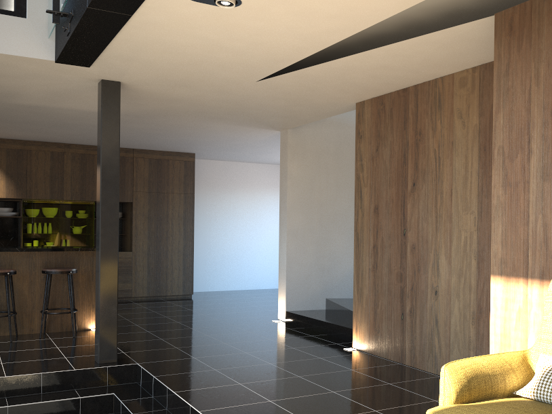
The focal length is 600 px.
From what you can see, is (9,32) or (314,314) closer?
(9,32)

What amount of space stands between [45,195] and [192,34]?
667 centimetres

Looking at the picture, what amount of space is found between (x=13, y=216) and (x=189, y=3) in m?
7.81

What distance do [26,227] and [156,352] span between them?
5234mm

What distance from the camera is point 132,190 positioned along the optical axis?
426 inches

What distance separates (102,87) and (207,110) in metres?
1.66

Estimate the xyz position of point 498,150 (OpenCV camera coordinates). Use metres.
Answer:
(1.41, -0.36, 3.75)

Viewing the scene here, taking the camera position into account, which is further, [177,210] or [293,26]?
[177,210]

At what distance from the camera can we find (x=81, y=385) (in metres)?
5.51

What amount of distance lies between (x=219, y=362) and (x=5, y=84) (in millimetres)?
3464

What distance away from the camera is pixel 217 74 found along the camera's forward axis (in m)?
5.53

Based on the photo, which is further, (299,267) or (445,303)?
(299,267)

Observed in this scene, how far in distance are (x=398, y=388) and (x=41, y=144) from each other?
7.63 m

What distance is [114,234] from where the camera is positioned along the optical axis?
582 cm

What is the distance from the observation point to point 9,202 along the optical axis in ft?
35.0

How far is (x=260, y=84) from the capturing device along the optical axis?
231 inches

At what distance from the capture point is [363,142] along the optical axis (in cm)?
647

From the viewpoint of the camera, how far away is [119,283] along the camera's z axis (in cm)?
1067

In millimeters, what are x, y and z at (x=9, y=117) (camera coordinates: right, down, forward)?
(-3448, -1149, 8003)

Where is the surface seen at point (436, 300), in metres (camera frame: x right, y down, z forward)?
(1.45, 0.85, 5.37)

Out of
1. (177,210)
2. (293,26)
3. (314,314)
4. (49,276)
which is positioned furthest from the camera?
(177,210)

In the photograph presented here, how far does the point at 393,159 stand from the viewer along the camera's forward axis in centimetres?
599

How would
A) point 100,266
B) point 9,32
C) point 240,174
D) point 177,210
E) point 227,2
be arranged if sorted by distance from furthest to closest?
point 240,174 → point 177,210 → point 100,266 → point 9,32 → point 227,2
